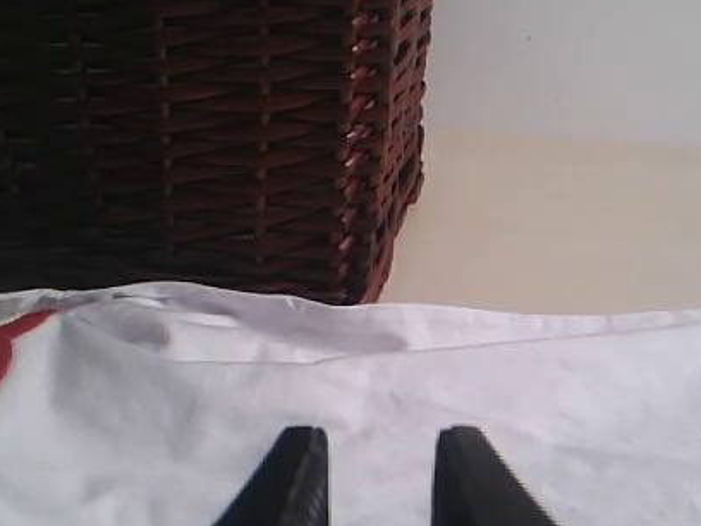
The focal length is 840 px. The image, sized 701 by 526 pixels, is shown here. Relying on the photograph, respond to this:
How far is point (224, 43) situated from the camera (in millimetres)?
346

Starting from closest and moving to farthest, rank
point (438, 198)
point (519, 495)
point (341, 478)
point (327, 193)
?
point (519, 495) < point (341, 478) < point (327, 193) < point (438, 198)

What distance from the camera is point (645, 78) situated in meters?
0.607

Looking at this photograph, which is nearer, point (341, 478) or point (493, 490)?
point (493, 490)

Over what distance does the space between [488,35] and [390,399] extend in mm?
334

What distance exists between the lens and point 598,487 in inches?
13.17

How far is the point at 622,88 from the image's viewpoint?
614 millimetres

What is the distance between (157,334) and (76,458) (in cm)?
7.3

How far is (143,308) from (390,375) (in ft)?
0.384

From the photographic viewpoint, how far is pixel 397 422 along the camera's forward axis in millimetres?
355

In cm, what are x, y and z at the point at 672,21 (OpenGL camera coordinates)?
(22.4, 16.8, -58.4)

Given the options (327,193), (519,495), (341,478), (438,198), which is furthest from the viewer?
(438,198)

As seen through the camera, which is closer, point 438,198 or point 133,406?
point 133,406

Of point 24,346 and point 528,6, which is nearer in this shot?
point 24,346

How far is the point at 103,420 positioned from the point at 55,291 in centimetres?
8.9

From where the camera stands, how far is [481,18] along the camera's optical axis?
23.43 inches

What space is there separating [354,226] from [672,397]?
0.165 meters

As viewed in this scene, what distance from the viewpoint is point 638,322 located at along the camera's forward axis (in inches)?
17.07

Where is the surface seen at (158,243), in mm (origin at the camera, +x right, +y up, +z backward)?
(-92, 10, -409)

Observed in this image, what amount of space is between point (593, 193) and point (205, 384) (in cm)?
31.8

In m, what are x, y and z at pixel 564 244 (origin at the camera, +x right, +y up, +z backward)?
(0.127, 0.011, -0.497)

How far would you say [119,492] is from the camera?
313 mm

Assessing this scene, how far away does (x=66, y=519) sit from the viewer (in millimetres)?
299
